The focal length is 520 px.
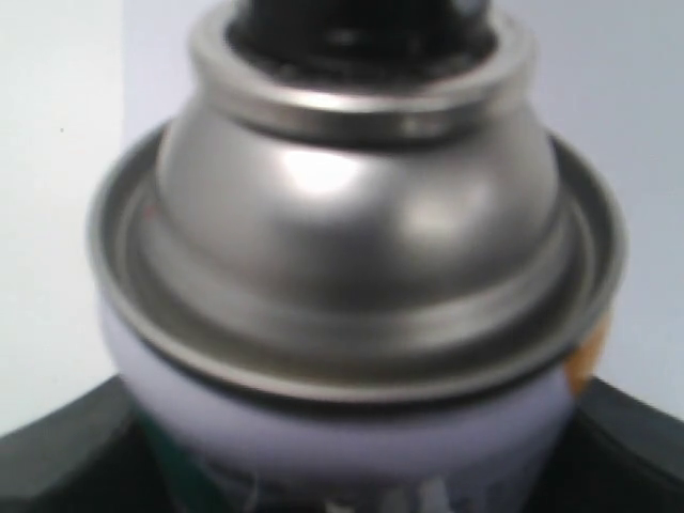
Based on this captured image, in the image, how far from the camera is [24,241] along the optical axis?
22.6 centimetres

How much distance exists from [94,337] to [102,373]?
0.017 meters

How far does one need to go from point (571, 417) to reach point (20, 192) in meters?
0.222

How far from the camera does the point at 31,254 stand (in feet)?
0.744

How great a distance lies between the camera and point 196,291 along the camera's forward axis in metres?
0.224

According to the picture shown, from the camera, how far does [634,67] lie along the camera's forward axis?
0.149 meters

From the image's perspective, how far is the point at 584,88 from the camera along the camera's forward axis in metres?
0.154

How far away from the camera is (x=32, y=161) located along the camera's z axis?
21.3cm

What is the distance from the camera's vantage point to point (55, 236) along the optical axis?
0.221 meters

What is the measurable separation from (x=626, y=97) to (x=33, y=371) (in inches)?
10.34

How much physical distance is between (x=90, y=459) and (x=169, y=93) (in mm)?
149

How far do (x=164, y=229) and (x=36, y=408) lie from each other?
0.111 metres

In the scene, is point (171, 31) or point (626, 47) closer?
point (626, 47)

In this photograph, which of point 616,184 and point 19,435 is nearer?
point 19,435

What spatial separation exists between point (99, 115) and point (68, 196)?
0.037 meters

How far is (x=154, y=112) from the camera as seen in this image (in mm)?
193

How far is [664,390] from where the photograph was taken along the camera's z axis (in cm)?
17.1

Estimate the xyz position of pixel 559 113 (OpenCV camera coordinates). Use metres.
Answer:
(0.065, -0.035, 0.157)

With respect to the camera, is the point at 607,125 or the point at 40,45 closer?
the point at 607,125

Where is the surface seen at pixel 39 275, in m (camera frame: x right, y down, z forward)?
(-0.130, 0.018, 0.229)

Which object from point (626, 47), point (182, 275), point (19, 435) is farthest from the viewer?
point (182, 275)

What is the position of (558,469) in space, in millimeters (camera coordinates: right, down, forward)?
(34, 36, 82)

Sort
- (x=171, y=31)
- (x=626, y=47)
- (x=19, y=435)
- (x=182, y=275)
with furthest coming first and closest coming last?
1. (x=182, y=275)
2. (x=171, y=31)
3. (x=626, y=47)
4. (x=19, y=435)
